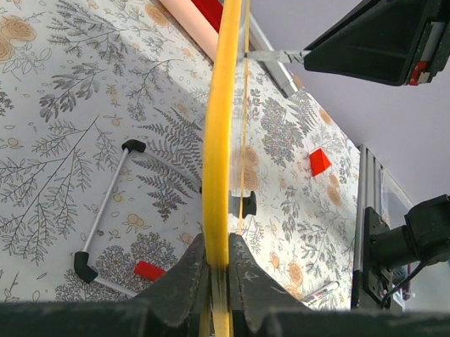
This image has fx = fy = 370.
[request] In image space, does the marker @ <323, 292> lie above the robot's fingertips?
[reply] no
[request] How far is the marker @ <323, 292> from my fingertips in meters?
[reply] 0.382 meters
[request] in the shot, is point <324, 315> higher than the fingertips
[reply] no
